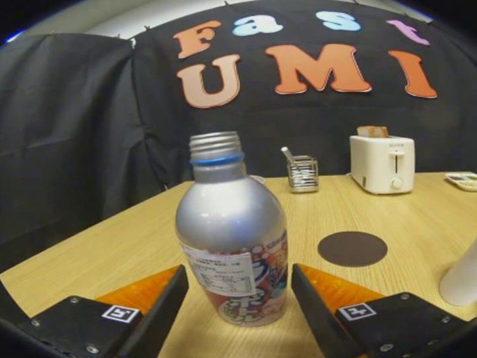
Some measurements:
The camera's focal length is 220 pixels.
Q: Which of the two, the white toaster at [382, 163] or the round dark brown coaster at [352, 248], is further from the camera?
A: It's the white toaster.
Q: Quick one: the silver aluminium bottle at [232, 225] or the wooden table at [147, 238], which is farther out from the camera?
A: The wooden table sits farther back.
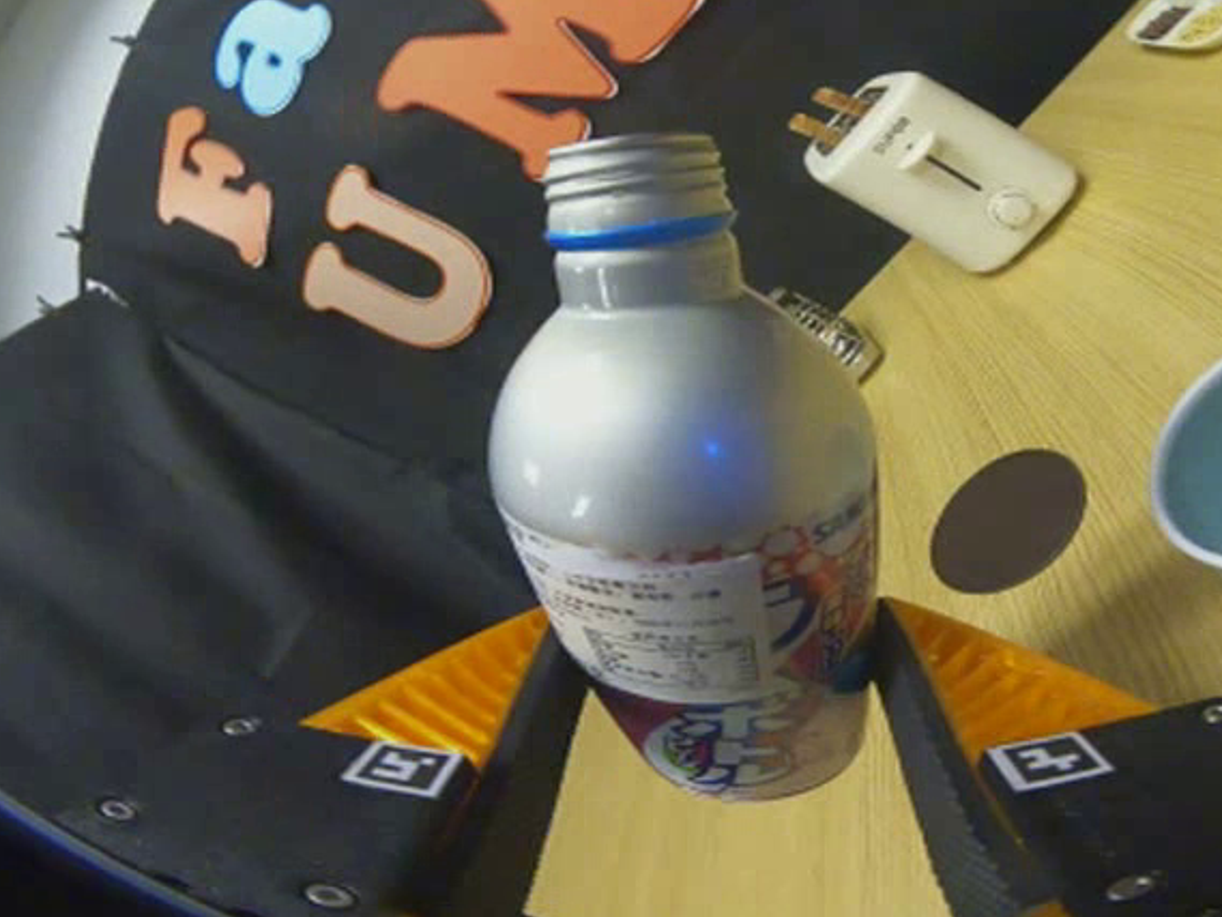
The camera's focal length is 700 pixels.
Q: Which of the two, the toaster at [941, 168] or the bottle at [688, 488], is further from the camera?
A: It's the toaster.
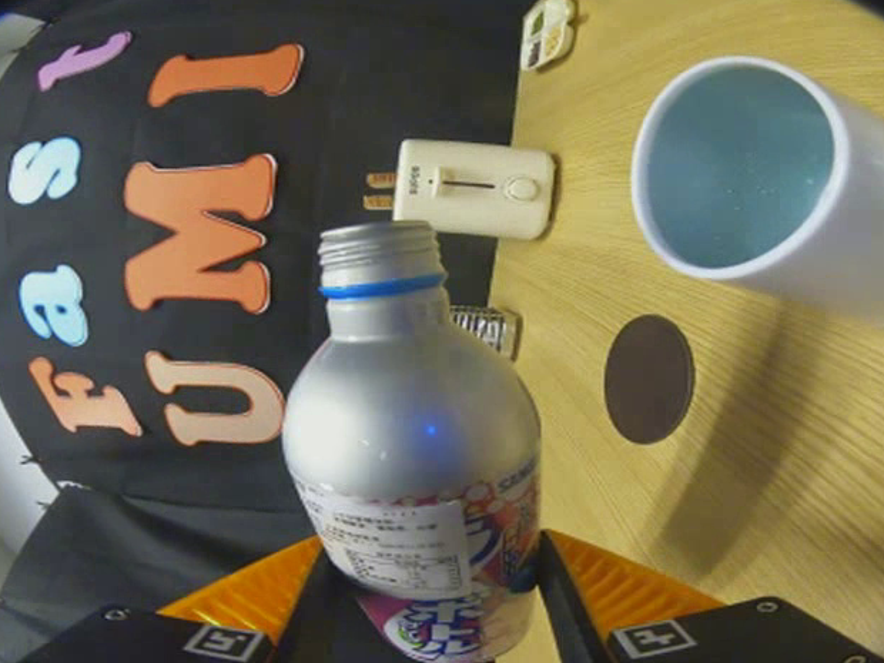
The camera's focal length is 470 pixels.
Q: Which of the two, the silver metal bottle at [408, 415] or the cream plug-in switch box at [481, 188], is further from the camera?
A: It's the cream plug-in switch box.
